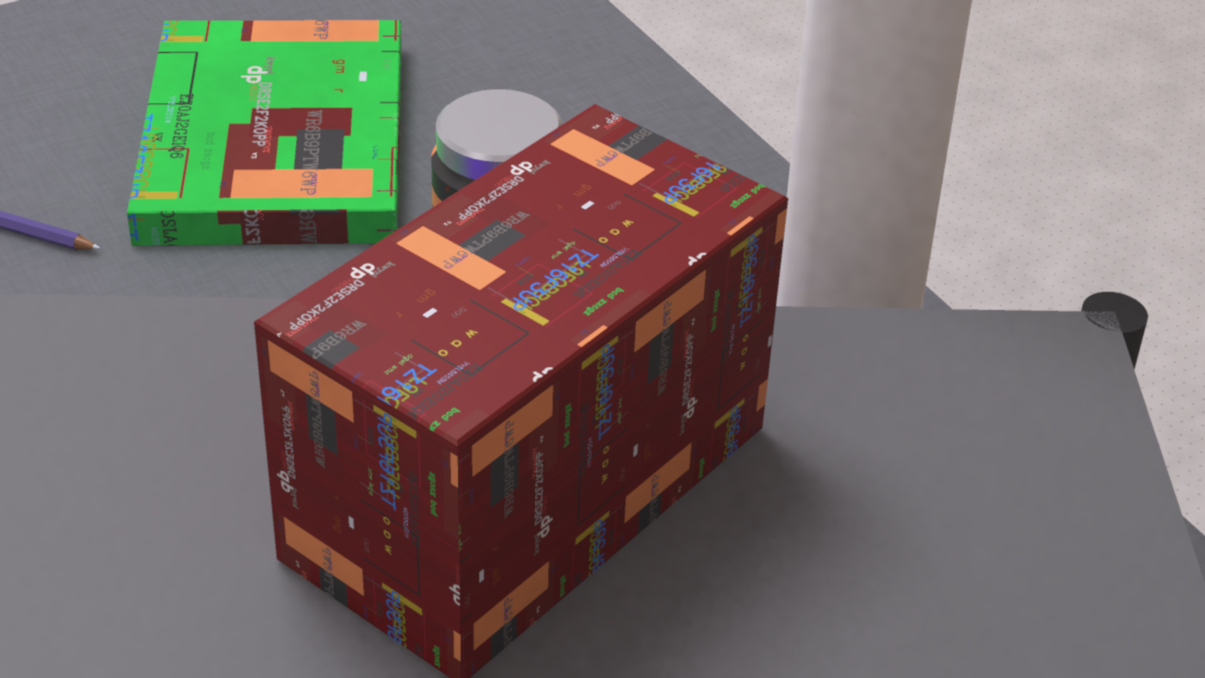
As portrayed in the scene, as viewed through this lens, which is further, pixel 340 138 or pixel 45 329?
pixel 340 138

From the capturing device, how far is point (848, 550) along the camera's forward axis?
0.522m

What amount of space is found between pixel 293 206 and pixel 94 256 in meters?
0.105

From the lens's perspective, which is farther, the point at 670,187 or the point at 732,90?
the point at 732,90

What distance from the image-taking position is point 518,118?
36.19 inches

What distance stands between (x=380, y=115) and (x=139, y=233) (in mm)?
150

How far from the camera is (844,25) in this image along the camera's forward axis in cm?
62.6

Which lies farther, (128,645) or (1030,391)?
(1030,391)

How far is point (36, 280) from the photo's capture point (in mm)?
1033

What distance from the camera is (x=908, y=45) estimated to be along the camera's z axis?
62.4cm

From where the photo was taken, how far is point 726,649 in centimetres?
49.5

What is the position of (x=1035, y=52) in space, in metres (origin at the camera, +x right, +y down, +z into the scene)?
(0.531, -0.352, 2.518)

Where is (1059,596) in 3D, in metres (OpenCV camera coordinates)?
(0.114, 0.064, 0.512)

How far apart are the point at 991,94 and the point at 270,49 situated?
1438 millimetres

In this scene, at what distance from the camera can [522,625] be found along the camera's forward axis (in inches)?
19.43

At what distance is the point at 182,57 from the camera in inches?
45.52

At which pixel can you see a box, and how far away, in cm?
[518,383], 44.8 cm

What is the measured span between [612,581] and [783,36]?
2073mm
